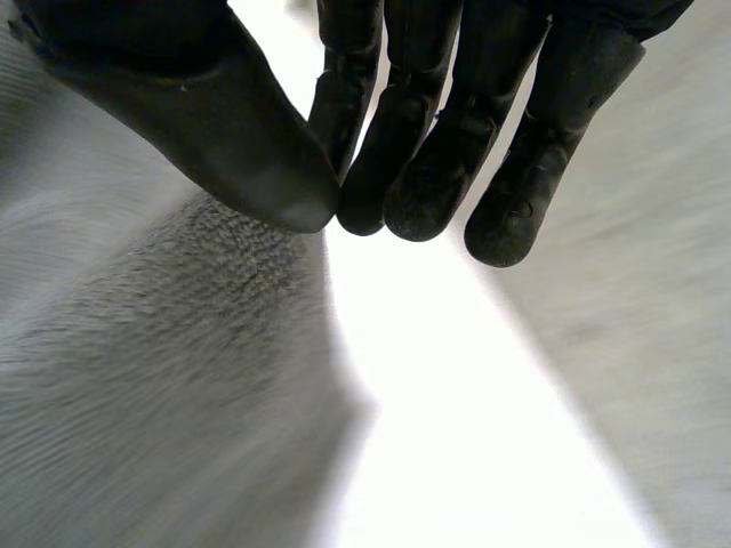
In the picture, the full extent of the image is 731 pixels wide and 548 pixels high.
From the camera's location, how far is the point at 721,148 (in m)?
0.46

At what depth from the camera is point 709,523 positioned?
0.46 meters

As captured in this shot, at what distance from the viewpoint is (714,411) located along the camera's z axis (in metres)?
0.46

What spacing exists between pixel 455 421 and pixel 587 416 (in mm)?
236

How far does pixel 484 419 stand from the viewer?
431mm

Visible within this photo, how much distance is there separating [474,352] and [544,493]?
150mm

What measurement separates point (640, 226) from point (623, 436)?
9.51 inches

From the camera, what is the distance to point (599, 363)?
0.53 meters

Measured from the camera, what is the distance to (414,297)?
19.24 inches

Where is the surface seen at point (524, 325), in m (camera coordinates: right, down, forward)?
(0.214, 0.073, 0.589)

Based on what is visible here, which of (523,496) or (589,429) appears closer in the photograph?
(523,496)

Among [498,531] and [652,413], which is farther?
[652,413]

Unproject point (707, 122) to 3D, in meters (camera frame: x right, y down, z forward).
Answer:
(0.358, -0.153, 0.462)

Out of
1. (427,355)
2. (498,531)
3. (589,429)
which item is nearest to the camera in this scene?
(498,531)

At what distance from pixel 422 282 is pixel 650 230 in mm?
259

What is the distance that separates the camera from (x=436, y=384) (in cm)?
41.9

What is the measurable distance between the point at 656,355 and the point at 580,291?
104 millimetres

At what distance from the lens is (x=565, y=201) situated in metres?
0.55

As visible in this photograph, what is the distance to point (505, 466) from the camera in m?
0.40

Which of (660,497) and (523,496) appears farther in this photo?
(660,497)

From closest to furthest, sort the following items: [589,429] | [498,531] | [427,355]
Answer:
[498,531]
[427,355]
[589,429]

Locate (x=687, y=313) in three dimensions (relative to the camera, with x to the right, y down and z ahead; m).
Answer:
(0.346, 0.046, 0.474)

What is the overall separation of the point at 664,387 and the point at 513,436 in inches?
7.50
